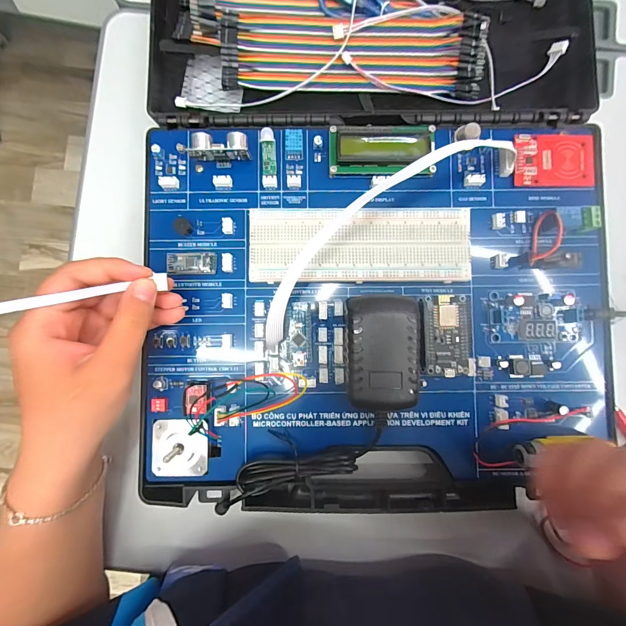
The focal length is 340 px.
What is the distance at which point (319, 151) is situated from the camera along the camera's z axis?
26.5cm

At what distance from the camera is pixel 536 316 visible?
25.8 centimetres

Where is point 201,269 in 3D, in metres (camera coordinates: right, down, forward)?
(-0.085, -0.033, 0.259)

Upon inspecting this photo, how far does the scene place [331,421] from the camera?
259mm

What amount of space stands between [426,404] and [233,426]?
147mm

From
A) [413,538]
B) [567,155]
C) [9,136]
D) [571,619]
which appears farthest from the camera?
[9,136]

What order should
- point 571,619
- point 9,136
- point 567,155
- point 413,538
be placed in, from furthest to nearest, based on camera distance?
point 9,136, point 413,538, point 567,155, point 571,619

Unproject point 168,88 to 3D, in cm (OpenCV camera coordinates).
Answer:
(-12.1, -18.8, 28.6)

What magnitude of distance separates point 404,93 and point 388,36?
45 millimetres

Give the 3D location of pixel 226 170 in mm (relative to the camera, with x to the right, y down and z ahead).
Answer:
(-67, -110, 264)

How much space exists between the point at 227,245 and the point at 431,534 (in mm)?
300

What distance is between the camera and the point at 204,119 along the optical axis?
0.863 ft

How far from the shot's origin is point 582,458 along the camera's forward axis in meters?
0.170

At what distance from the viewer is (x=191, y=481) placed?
0.256m

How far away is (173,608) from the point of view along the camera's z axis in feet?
0.648

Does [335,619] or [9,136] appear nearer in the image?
[335,619]

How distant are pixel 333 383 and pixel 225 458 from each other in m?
0.100

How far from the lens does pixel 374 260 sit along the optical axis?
0.834 ft

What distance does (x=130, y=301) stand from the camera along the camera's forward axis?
206 mm

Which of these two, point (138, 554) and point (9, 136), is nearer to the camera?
point (138, 554)

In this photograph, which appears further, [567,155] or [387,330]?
[567,155]

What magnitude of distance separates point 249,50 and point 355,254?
19.4 centimetres

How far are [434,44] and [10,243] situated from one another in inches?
45.01
